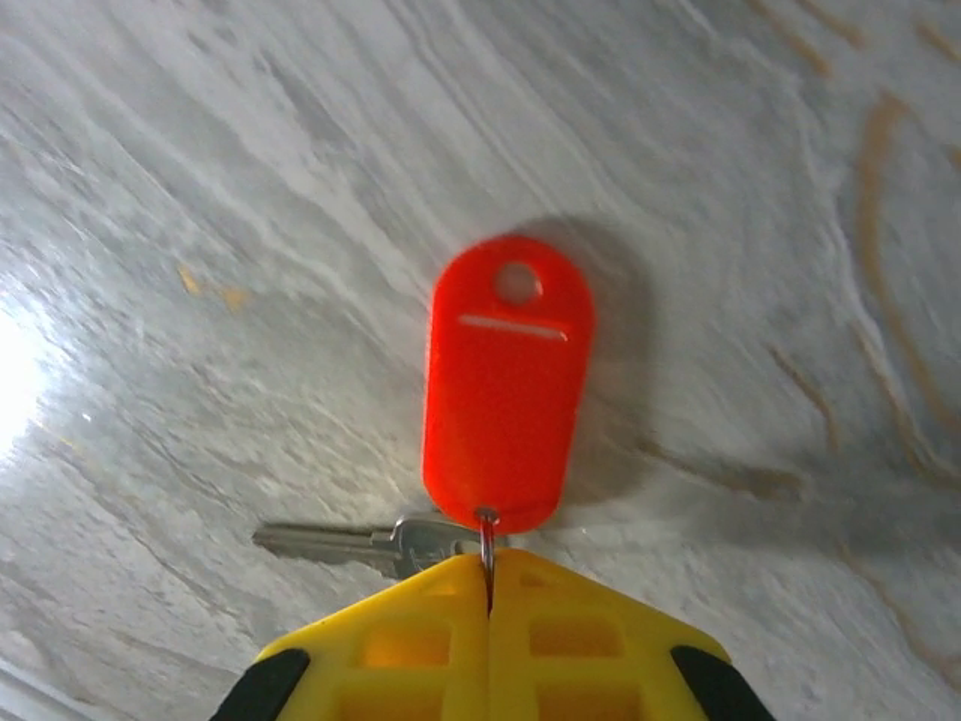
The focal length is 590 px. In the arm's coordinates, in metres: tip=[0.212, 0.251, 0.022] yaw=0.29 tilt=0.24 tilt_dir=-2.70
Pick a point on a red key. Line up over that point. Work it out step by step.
Red key: pixel (512, 314)
Where the gripper would land: (501, 540)
Error right in the image ≈ 0.003 m
Error up in the image ≈ 0.044 m
Image right, in the arm's axes = (cos(yaw), sin(yaw)) = (cos(0.29), sin(0.29)) = (0.958, 0.286)
Image up, in the arm's axes = (-sin(yaw), cos(yaw)) = (-0.286, 0.958)
Move = error right · image right + error up · image up = 0.003 · (0.958, 0.286) + 0.044 · (-0.286, 0.958) = (-0.010, 0.043) m
Goal = tip + move = (0.212, 0.251) + (-0.010, 0.043) = (0.202, 0.294) m
Length of the move = √((-0.010)² + 0.043²) = 0.044 m
Lined up before moving (within 0.02 m)? 0.044 ≥ 0.02, so no
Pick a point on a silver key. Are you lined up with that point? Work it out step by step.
Silver key: pixel (425, 539)
Where the gripper would land: (501, 540)
Error right in the image ≈ -0.013 m
Error up in the image ≈ -0.002 m
Image right, in the arm's axes = (cos(yaw), sin(yaw)) = (cos(0.29), sin(0.29)) = (0.958, 0.286)
Image up, in the arm's axes = (-sin(yaw), cos(yaw)) = (-0.286, 0.958)
Move = error right · image right + error up · image up = -0.013 · (0.958, 0.286) + (-0.002) · (-0.286, 0.958) = (-0.012, -0.006) m
Goal = tip + move = (0.212, 0.251) + (-0.012, -0.006) = (0.200, 0.245) m
Length of the move = √((-0.012)² + (-0.006)²) = 0.013 m
Lined up (within 0.02 m)? 0.013 < 0.02, so yes
